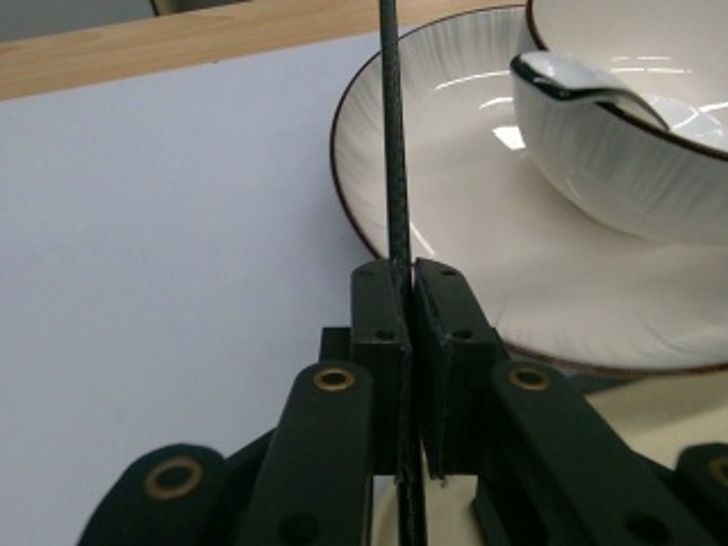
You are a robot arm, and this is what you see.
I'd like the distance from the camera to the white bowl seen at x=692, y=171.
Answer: around 12.3 cm
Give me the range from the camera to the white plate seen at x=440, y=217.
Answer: around 19.1 cm
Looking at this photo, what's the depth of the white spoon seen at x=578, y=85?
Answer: around 10.5 cm
